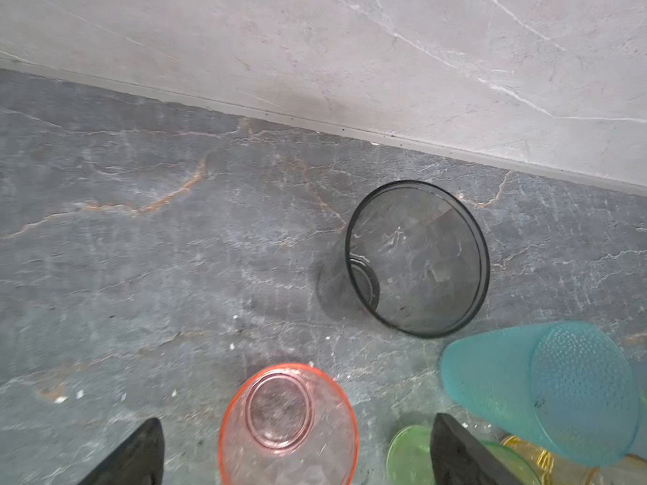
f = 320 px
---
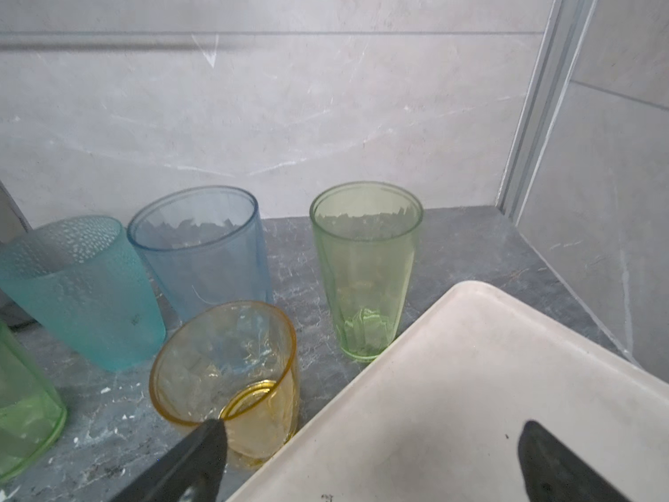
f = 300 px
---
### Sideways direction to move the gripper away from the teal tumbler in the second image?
right

